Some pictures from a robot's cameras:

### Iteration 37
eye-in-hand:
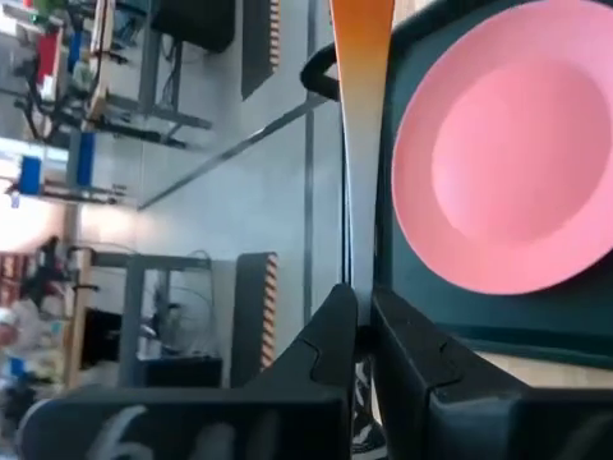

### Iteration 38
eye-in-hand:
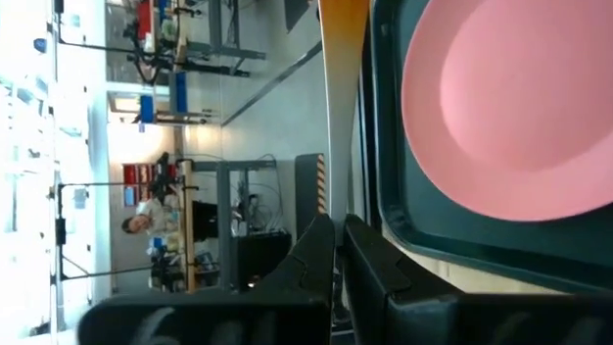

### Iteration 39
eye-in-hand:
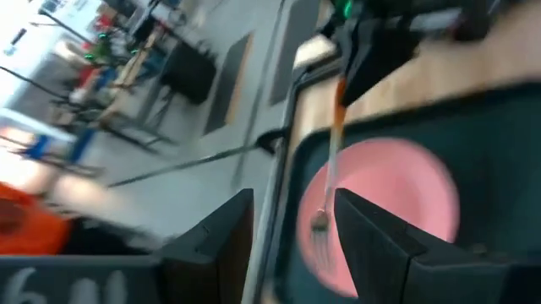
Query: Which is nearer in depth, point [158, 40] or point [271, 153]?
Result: point [271, 153]
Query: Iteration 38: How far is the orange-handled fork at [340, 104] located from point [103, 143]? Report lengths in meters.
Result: 4.83
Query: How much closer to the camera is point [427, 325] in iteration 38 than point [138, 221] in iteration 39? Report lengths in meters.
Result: 3.15
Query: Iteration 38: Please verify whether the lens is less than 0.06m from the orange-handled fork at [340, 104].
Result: no
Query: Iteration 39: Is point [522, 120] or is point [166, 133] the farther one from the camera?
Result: point [166, 133]
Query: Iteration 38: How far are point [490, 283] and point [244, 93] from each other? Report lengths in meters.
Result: 3.98
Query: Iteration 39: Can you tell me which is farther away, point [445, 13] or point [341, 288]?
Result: point [341, 288]
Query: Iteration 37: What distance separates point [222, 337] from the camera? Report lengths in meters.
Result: 2.91
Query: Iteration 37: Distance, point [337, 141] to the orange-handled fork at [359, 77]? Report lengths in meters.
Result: 2.04
